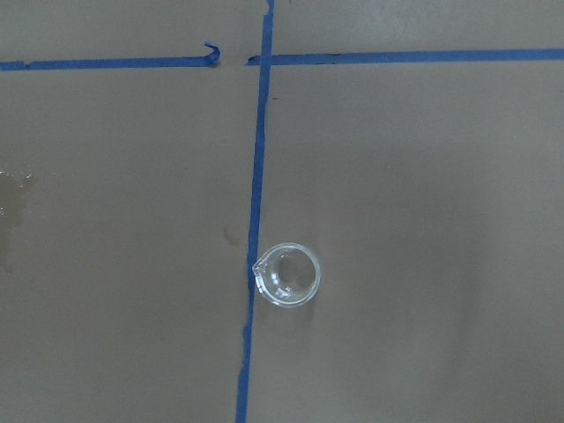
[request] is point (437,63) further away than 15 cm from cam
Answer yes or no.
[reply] yes
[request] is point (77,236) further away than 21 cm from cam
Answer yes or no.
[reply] yes
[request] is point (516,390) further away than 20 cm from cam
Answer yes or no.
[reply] yes
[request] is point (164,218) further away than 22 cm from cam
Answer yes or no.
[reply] yes
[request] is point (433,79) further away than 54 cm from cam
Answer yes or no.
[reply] no
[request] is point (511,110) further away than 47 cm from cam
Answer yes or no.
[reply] no
